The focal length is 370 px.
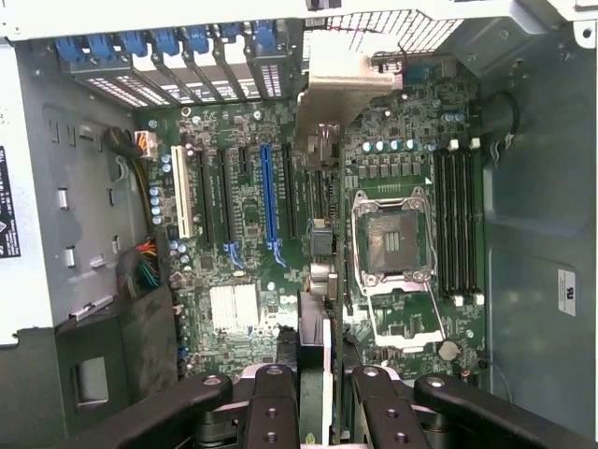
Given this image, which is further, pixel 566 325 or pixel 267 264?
pixel 267 264

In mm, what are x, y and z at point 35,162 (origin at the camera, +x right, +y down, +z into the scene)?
(-154, -39, 213)

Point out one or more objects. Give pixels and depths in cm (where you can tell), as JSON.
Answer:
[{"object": "blue clips", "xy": [159, 42], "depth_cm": 22.7}, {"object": "gpu", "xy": [322, 243]}, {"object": "open CPU socket", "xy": [392, 238], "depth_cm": 35.7}, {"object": "motherboard", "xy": [243, 215], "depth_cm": 35.7}]

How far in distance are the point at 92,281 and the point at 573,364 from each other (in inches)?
13.15

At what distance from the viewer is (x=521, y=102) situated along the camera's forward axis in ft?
0.93

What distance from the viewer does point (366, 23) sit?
0.23 m

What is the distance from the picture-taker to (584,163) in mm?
218

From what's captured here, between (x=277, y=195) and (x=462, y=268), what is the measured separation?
0.20 metres

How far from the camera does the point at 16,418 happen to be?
0.22 m

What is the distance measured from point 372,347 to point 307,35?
0.934 feet

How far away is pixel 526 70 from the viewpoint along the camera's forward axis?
0.883 feet

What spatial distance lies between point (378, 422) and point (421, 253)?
0.30m

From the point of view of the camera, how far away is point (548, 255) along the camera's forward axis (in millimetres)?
265

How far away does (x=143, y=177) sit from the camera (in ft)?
1.14

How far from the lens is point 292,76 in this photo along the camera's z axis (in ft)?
1.05

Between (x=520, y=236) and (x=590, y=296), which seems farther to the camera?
(x=520, y=236)

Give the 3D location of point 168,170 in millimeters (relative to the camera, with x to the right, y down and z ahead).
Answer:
(-123, -55, 348)

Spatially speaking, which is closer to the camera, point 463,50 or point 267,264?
point 463,50
